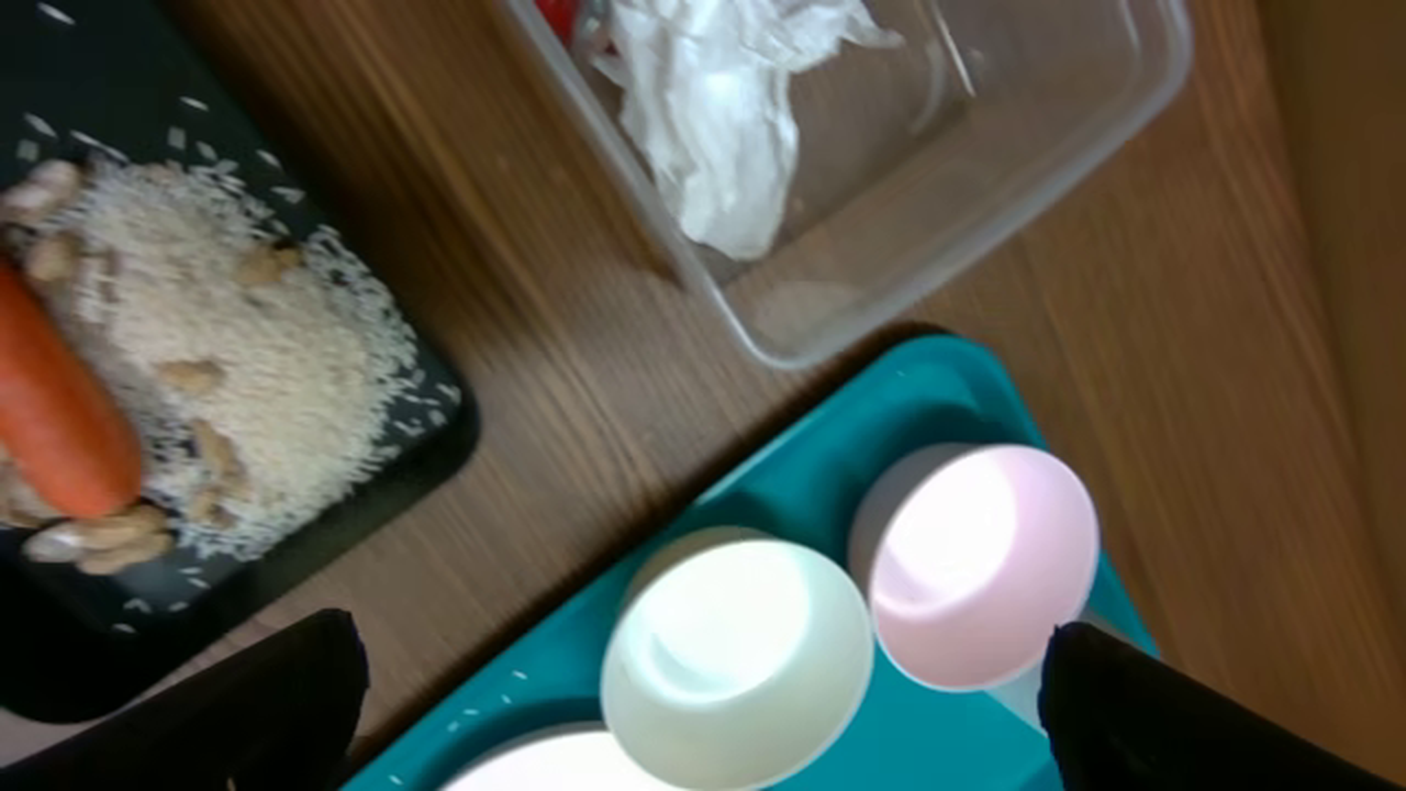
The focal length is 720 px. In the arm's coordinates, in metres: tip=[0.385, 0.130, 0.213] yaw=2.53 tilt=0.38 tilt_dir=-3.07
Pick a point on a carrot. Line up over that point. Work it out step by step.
Carrot: pixel (71, 440)
Spot straight below the gripper: (548, 366)
Offset right in the image ≈ -0.158 m
Offset up in the image ≈ -0.014 m
Image right, in the arm's axes = (cos(yaw), sin(yaw)) = (cos(2.53), sin(2.53)) = (-0.819, 0.574)
Image up, in the arm's axes = (-sin(yaw), cos(yaw)) = (-0.574, -0.819)
Move = offset right × image right + offset up × image up = -0.158 × (-0.819, 0.574) + (-0.014) × (-0.574, -0.819) = (0.137, -0.079) m
Goal = tip + move = (0.385, 0.130) + (0.137, -0.079) = (0.522, 0.051) m
Distance to move = √(0.137² + (-0.079)²) = 0.158 m
Lined up before the move (within 0.02 m)? 0.158 ≥ 0.02, so no
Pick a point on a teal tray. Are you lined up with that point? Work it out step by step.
Teal tray: pixel (930, 739)
Spot straight below the gripper: (548, 366)
Offset right in the image ≈ 0.202 m
Offset up in the image ≈ -0.221 m
Image right, in the arm's axes = (cos(yaw), sin(yaw)) = (cos(2.53), sin(2.53)) = (-0.819, 0.574)
Image up, in the arm's axes = (-sin(yaw), cos(yaw)) = (-0.574, -0.819)
Move = offset right × image right + offset up × image up = 0.202 × (-0.819, 0.574) + (-0.221) × (-0.574, -0.819) = (-0.039, 0.297) m
Goal = tip + move = (0.385, 0.130) + (-0.039, 0.297) = (0.346, 0.427) m
Distance to move = √((-0.039)² + 0.297²) = 0.300 m
Lined up (within 0.02 m)? 0.300 ≥ 0.02, so no
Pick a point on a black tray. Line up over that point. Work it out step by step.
Black tray: pixel (104, 73)
Spot straight below the gripper: (548, 366)
Offset right in the image ≈ -0.142 m
Offset up in the image ≈ 0.105 m
Image right, in the arm's axes = (cos(yaw), sin(yaw)) = (cos(2.53), sin(2.53)) = (-0.819, 0.574)
Image up, in the arm's axes = (-sin(yaw), cos(yaw)) = (-0.574, -0.819)
Move = offset right × image right + offset up × image up = -0.142 × (-0.819, 0.574) + 0.105 × (-0.574, -0.819) = (0.056, -0.168) m
Goal = tip + move = (0.385, 0.130) + (0.056, -0.168) = (0.441, -0.038) m
Distance to move = √(0.056² + (-0.168)²) = 0.177 m
Lined up before the move (within 0.02 m)? 0.177 ≥ 0.02, so no
